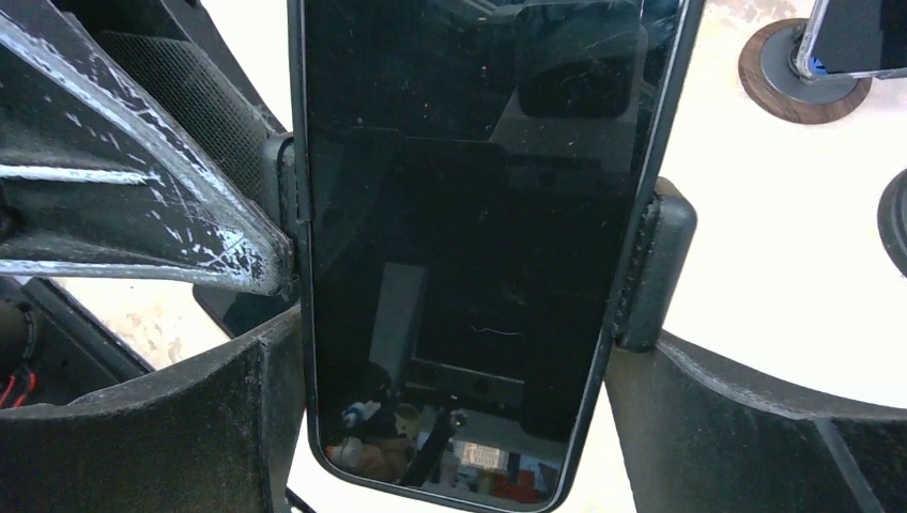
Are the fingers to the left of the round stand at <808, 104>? yep
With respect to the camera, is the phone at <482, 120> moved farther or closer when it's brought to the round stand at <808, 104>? farther
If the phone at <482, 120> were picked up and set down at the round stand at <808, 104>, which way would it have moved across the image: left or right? right
